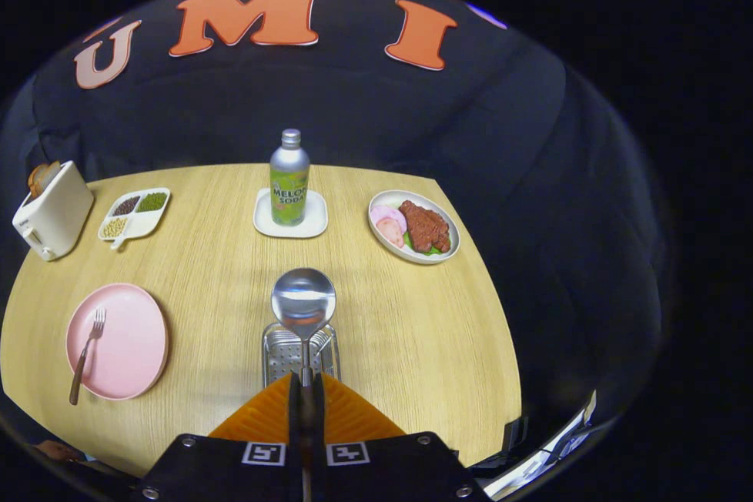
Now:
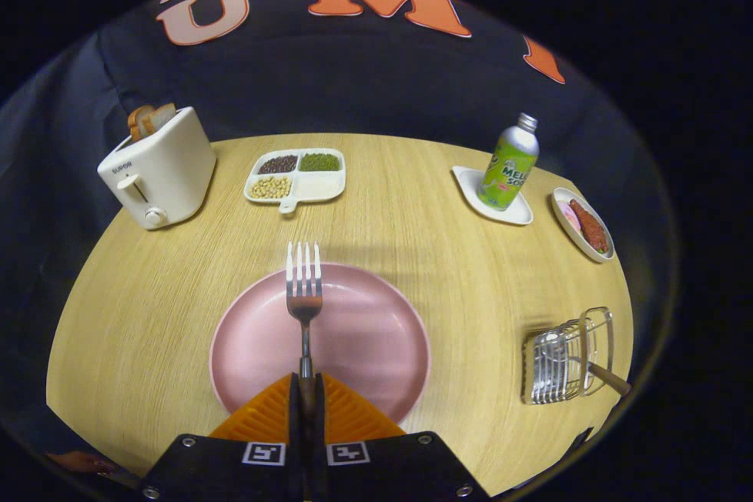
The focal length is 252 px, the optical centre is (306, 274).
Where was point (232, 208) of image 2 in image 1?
[93, 243]
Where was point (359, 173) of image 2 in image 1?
[178, 208]
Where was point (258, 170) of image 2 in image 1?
[113, 212]
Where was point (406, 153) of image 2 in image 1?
[228, 182]
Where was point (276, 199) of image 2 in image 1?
[114, 237]
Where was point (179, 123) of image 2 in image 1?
[59, 181]
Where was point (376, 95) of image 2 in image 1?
[220, 127]
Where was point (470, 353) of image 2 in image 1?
[216, 351]
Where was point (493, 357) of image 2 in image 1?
[239, 356]
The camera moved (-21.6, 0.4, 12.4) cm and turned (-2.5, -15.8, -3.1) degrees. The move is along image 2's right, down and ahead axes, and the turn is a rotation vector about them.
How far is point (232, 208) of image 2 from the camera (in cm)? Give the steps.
Match in image 1: (93, 243)
Lens distortion: too large to triangulate
Depth ≈ 38.1 cm
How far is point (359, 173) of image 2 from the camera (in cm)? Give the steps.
Match in image 1: (178, 208)
Lens distortion: too large to triangulate
Depth ≈ 39.6 cm
